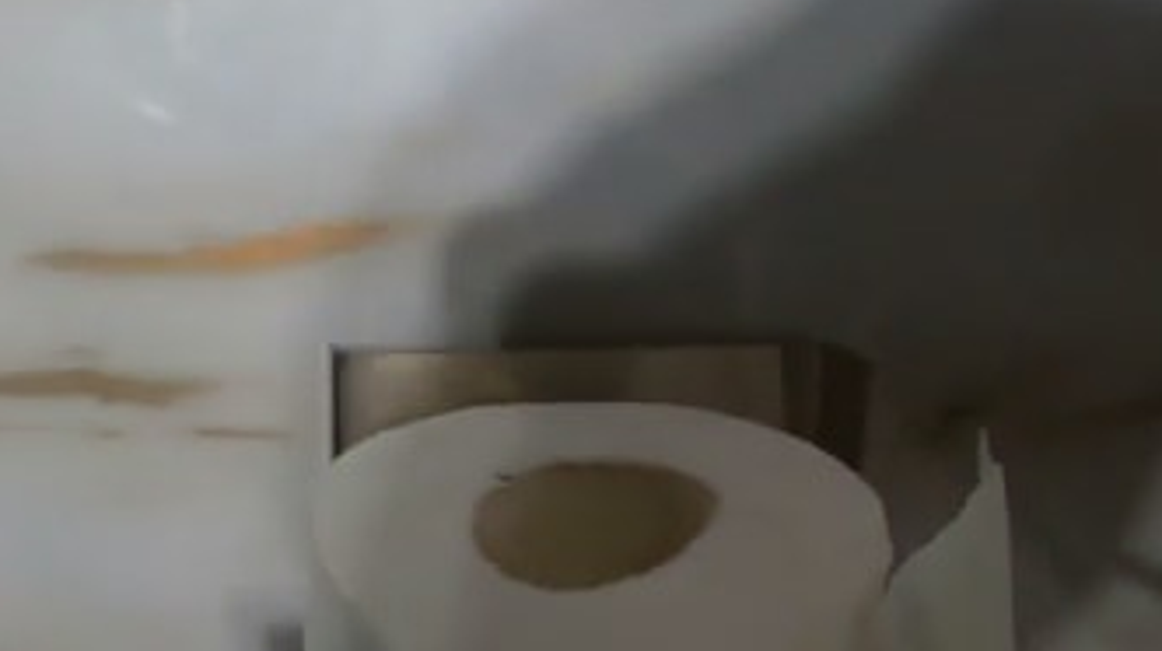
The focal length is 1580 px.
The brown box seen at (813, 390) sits 0.312 metres from the camera.
